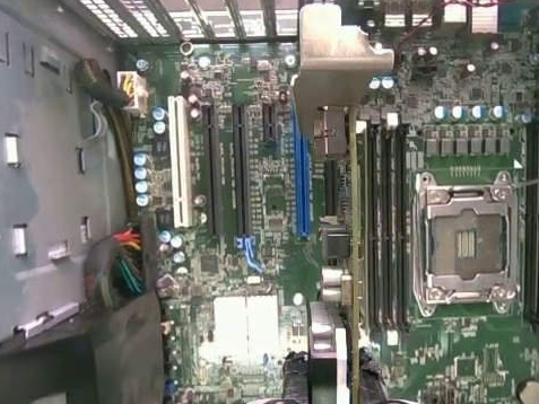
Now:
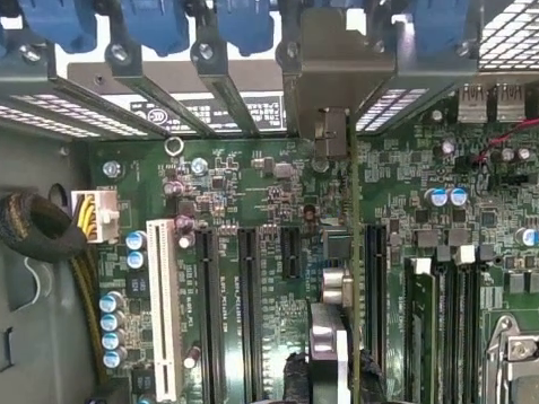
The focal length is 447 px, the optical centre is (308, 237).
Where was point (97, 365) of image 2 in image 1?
[130, 205]
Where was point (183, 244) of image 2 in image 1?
[193, 114]
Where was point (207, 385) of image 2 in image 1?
[210, 222]
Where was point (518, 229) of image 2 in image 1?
[433, 109]
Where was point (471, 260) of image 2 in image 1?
[395, 123]
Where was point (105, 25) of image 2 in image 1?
out of view
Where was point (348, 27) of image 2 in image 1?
out of view
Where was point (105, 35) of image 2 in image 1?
out of view
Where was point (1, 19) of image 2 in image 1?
out of view
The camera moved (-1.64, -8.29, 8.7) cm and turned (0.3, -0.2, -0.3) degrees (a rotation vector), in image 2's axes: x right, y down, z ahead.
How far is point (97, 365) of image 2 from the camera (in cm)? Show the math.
In image 1: (130, 205)
Lens distortion: small
Corrected for the turn = (130, 205) rotated by (-0.3, 0.2, 0.3) degrees = (132, 206)
Shift in y = 206 - 365 = -159 px
Pixels from centre = 206 - 237 = -31 px
Depth = (focal length × move down - pixels from centre × move ahead) / shift = (447 × (-8.29) - (-31) × 8.7) / (-159) = (-3705.63 - (-269.7)) / (-159) = -3435.93 / (-159) = 21.6 cm
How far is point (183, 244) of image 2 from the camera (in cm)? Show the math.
In image 1: (193, 114)
Lens distortion: small
Corrected for the turn = (193, 114) rotated by (-0.3, 0.2, 0.3) degrees = (195, 116)
Shift in y = 116 - 244 = -128 px
Pixels from centre = 116 - 237 = -121 px
Depth = (focal length × move down - pixels from centre × move ahead) / shift = (447 × (-8.29) - (-121) × 8.7) / (-128) = (-3705.63 - (-1052.7)) / (-128) = -2652.93 / (-128) = 20.7 cm
